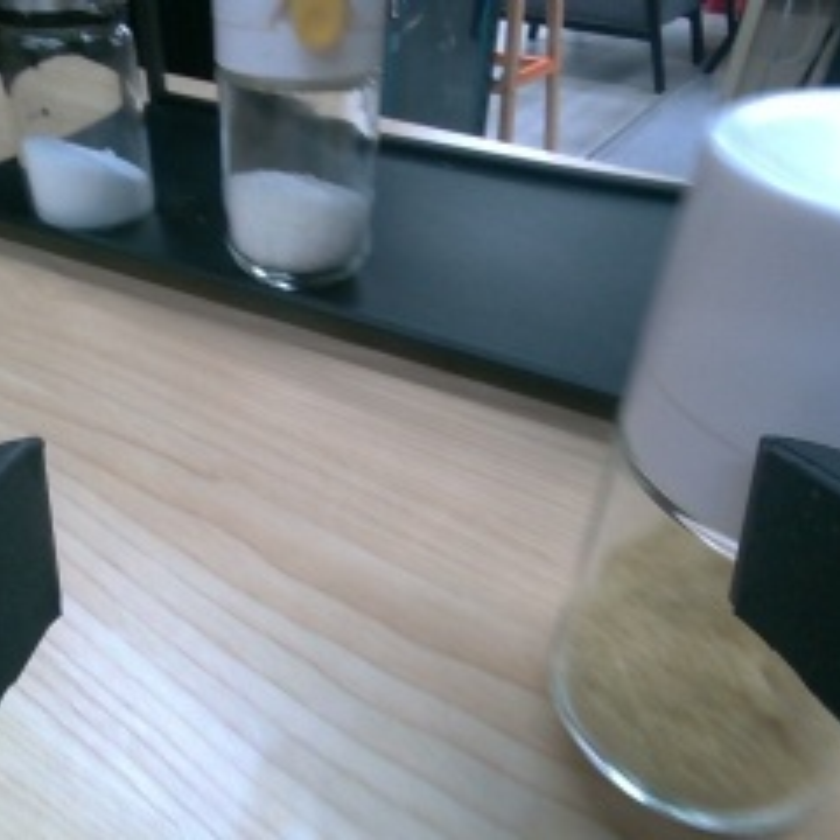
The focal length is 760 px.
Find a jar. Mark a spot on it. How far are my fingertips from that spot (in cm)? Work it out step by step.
Where the fingertips would meet: at (390, 463), depth ≈ 11.2 cm
Jar: at (61, 40), depth ≈ 30.1 cm
Forward = object depth − fingertip depth = 30.1 − 11.2 = 18.9 cm
Right of the fingertips ≈ -11.6 cm
Down from the fingertips ≈ -15.7 cm
Total distance = √(forward² + right² + down²) = √(18.9² + (-11.6)² + (-15.7)²) = 27.2 cm
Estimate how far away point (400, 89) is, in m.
1.582
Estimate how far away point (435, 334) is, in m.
0.273
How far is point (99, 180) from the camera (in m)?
0.336
